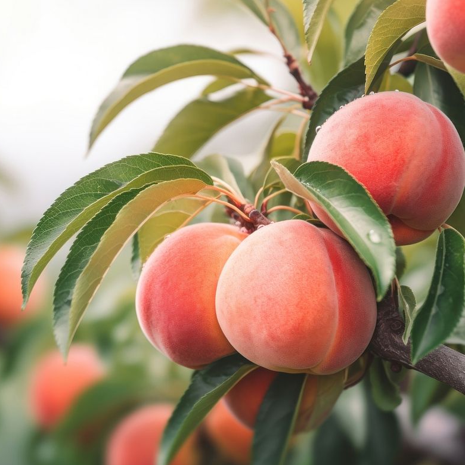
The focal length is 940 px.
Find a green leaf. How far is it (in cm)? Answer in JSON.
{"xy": [92, 202], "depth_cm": 40.5}
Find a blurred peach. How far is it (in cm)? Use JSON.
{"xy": [62, 382], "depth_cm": 82.4}
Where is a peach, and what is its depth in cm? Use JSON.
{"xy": [297, 299], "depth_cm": 37.1}
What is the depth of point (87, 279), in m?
0.390
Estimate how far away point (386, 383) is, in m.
0.453
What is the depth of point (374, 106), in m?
0.383
